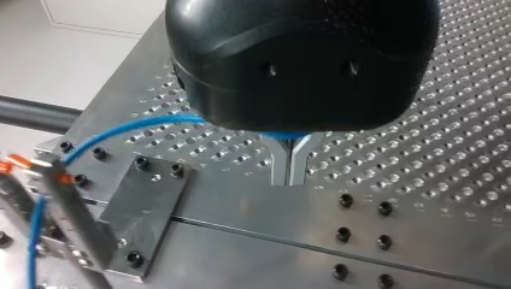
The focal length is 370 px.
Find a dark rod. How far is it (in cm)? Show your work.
Location: (30, 114)
Edge pixels: (36, 129), (41, 103)
Size in the image = √((41 - 36)² + (129 - 103)²) = 26 px
Physical size ≈ 2.9 cm
Depth = focal length · physical size / size in the image = 370 · 2.9 / 26 = 41.3 cm
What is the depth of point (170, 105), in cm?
36.6
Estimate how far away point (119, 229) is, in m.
0.270
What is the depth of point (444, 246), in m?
0.273
